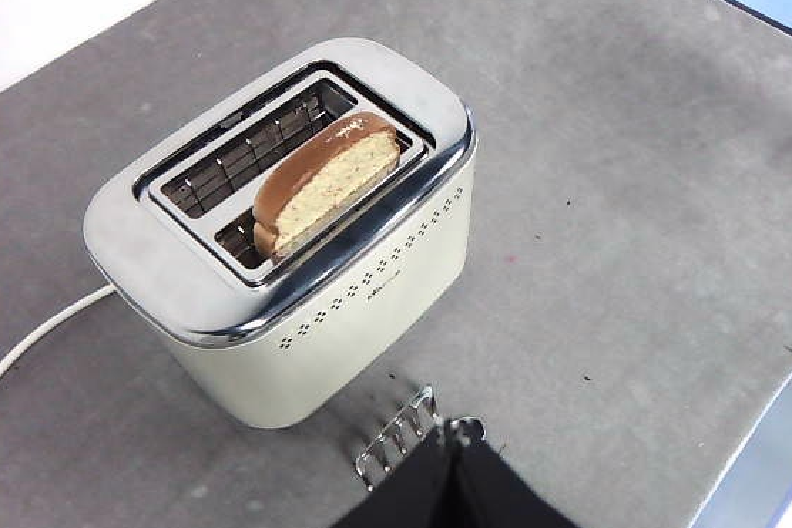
1. Gust hitting the toaster on its centre-facing side: would it move left or right in the photo? Format: JSON
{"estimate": "left"}
2. In a left-to-right mirrored copy of this picture, which half holds the toaster: right or left? Format: JSON
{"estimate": "right"}
